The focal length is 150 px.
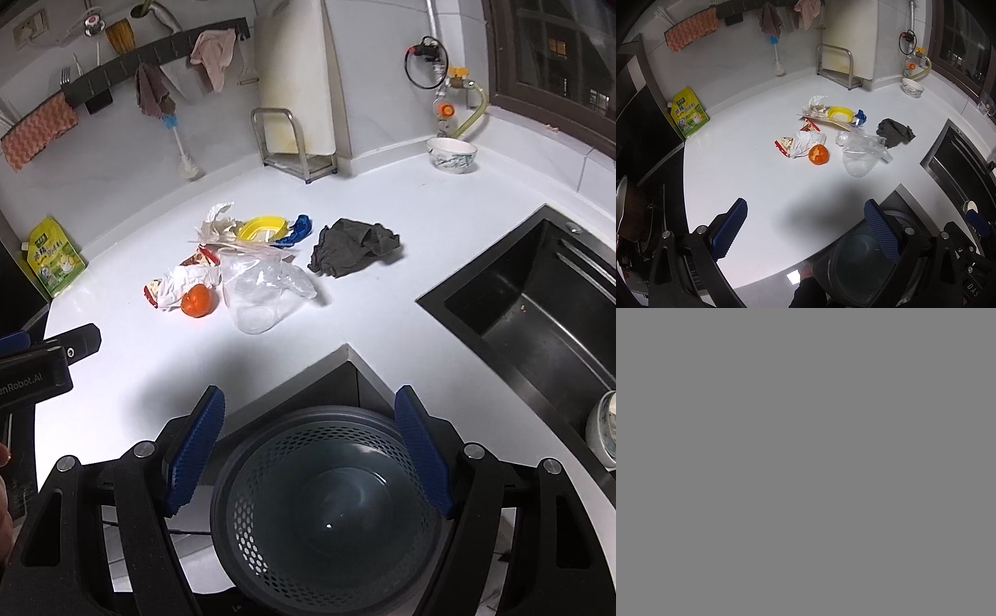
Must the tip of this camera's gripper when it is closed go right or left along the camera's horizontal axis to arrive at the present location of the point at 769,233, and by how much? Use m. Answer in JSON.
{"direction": "left", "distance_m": 0.066}

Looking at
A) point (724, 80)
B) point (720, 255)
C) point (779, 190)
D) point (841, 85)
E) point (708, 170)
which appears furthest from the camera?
point (841, 85)

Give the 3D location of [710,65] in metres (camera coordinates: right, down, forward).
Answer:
(-0.344, -0.337, 0.355)

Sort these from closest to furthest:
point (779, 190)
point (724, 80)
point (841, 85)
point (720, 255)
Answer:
1. point (720, 255)
2. point (779, 190)
3. point (724, 80)
4. point (841, 85)

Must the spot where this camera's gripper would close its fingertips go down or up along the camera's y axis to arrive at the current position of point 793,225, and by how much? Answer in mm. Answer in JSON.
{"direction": "down", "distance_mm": 88}

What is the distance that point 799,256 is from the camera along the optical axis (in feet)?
0.690

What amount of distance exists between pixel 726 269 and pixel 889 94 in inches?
30.45

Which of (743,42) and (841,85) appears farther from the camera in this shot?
(841,85)

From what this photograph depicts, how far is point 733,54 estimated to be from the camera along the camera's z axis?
0.375 m

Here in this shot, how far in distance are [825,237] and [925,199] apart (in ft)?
0.809

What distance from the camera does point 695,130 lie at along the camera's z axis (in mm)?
441

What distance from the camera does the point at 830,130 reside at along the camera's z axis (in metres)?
0.381

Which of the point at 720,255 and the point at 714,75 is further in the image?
the point at 714,75

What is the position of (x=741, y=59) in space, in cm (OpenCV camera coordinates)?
(-24.0, -37.2, 41.0)

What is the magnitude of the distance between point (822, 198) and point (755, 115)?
34.8cm

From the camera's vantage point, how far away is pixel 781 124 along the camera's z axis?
1.345ft

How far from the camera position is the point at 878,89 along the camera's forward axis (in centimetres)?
52.2

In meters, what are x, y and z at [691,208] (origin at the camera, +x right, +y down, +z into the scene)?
(-0.287, 0.123, 0.266)

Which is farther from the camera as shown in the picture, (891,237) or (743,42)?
(743,42)

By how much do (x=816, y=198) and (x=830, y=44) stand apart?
58.8 centimetres

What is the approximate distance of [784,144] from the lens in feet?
1.050

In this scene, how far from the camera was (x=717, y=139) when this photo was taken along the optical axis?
0.400 m

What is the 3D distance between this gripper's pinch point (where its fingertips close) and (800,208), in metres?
0.147

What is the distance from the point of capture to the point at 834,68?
518 mm

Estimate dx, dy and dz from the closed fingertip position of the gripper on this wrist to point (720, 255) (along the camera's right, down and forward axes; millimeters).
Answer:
(-50, 21, -70)

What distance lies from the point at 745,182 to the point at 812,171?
15.1 cm

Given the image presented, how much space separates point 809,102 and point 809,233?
325mm
